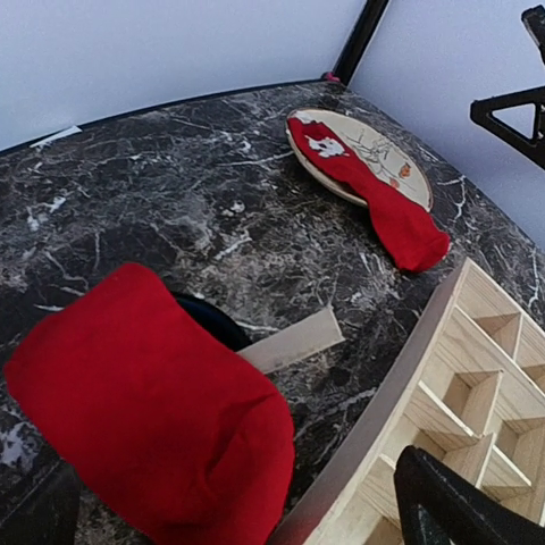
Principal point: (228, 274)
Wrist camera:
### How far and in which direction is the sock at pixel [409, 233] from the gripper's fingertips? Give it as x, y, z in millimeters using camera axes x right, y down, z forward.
[182, -93, 278]

